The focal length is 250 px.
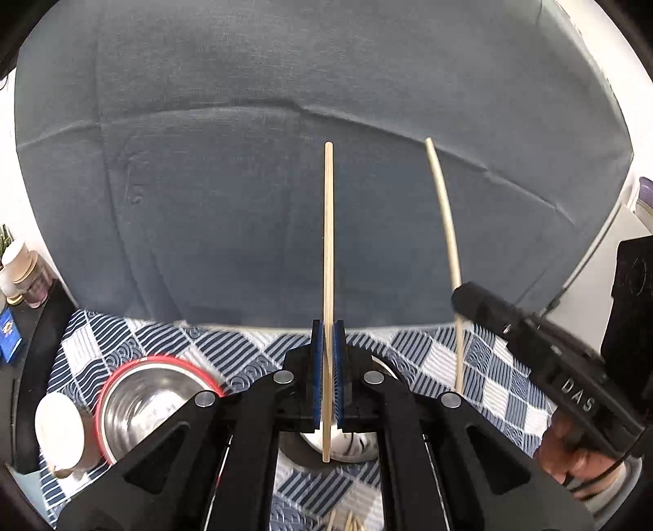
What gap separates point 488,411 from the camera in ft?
1.115

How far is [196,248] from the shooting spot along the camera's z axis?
0.252 m

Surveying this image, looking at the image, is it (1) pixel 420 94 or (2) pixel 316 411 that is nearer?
(2) pixel 316 411

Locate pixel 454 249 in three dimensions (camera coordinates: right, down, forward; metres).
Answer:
(0.079, -0.010, 0.140)

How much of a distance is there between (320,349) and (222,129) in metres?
0.183

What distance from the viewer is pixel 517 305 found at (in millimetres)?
491

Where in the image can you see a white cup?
(56, 428)

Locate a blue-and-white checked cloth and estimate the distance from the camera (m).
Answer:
[429, 360], 0.409 m

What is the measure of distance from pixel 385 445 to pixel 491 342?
56.3cm

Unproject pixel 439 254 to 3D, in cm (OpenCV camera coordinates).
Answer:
(15.4, -1.6, 31.4)

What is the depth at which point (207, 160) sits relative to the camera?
18.8 centimetres

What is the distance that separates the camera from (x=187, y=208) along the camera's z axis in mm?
217

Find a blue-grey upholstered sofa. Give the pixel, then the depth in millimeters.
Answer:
(285,163), 204 millimeters

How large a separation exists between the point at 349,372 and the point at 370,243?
216mm

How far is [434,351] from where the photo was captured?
425 millimetres

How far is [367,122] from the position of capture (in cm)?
18.6

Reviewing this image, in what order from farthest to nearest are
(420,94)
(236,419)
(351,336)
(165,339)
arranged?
(351,336)
(165,339)
(420,94)
(236,419)

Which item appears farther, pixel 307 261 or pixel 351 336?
pixel 351 336

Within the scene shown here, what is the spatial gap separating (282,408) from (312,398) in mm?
10

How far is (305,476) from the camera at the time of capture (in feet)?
0.768
